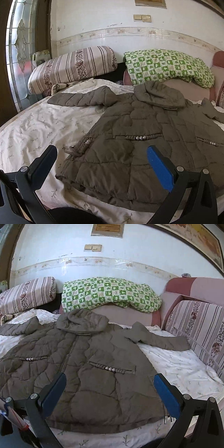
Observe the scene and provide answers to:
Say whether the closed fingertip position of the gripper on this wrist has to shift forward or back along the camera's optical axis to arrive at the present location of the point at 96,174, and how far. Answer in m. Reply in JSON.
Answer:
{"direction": "forward", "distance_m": 0.021}

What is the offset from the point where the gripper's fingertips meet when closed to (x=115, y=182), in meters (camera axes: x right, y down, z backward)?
(0.019, 0.070, -0.011)

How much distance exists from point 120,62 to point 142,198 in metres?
1.027

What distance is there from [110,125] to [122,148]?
0.293ft

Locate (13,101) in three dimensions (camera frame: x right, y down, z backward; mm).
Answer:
(-852, -105, -620)

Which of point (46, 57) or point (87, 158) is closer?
point (87, 158)

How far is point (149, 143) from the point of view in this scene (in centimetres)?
23.6

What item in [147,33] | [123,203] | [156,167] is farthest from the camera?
[147,33]

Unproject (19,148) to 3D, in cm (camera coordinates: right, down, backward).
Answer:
(-27.8, 10.8, -21.4)

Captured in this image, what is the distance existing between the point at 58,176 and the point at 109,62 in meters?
0.743

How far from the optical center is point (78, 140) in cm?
26.7

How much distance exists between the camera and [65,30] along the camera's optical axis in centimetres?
88.8

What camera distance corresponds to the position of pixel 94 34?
0.868m

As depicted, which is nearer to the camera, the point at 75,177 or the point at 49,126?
the point at 75,177

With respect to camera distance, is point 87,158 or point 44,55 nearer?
point 87,158

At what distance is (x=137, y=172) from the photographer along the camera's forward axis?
164 mm

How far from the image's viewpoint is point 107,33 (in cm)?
84.2

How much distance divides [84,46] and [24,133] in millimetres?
1032

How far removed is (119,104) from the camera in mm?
444

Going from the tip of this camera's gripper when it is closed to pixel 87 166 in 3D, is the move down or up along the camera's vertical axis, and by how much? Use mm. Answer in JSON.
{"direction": "down", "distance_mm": 57}

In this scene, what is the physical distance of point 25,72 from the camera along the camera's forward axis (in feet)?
2.334

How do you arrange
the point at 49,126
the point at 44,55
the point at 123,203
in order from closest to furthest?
the point at 123,203 → the point at 49,126 → the point at 44,55

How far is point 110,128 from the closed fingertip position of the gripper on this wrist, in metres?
0.155

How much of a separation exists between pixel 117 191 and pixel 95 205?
0.054 metres

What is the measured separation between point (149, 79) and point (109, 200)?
669 mm

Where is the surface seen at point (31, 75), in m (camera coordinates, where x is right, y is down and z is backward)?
(-0.695, -0.328, -0.696)

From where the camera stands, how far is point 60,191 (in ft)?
0.432
